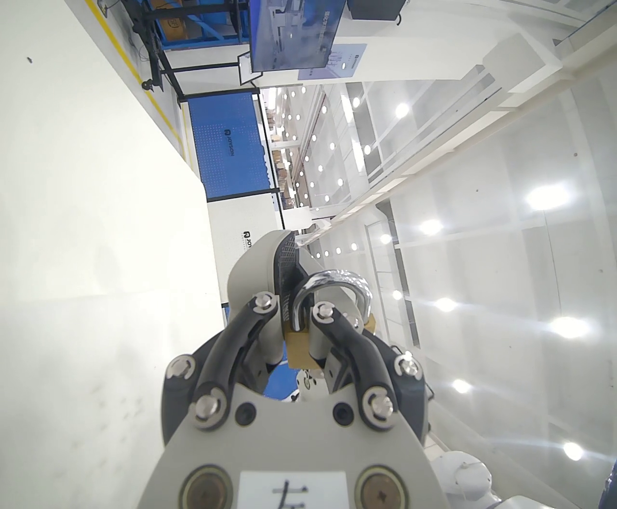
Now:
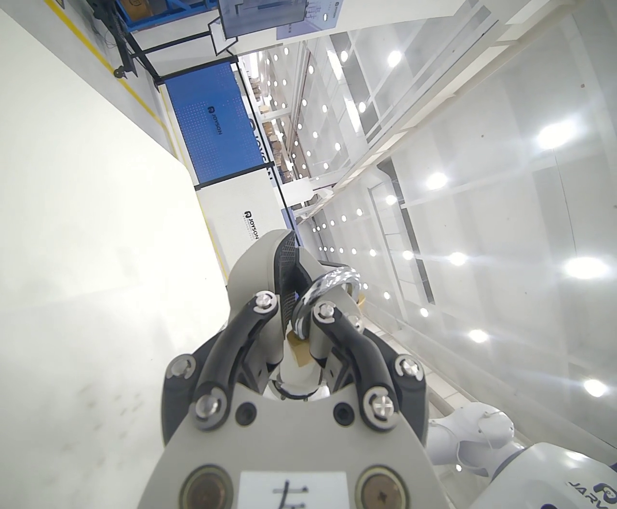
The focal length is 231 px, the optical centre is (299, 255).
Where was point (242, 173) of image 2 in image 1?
[247, 194]
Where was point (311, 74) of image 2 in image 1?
[323, 114]
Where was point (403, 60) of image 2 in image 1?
[410, 113]
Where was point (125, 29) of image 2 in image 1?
[159, 46]
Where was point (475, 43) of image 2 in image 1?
[478, 106]
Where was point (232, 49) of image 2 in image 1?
[256, 82]
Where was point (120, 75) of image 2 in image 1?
[148, 87]
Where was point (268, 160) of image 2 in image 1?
[274, 186]
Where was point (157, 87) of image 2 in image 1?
[179, 103]
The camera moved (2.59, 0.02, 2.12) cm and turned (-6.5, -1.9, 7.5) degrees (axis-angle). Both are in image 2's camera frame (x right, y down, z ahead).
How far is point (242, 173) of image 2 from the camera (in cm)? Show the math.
In image 1: (247, 194)
Lens distortion: small
Without the rotation = (247, 194) rotated by (6.5, 1.9, -7.5) degrees = (244, 173)
Parallax in x = 244 - 242 = 2 px, too small to triangulate
Depth ≈ 320.1 cm
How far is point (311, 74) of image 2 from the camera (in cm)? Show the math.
In image 1: (323, 114)
Lens distortion: small
Without the rotation = (323, 114) rotated by (6.5, 1.9, -7.5) degrees = (311, 72)
Parallax in y = 72 - 74 = -2 px, too small to triangulate
Depth ≈ 730.6 cm
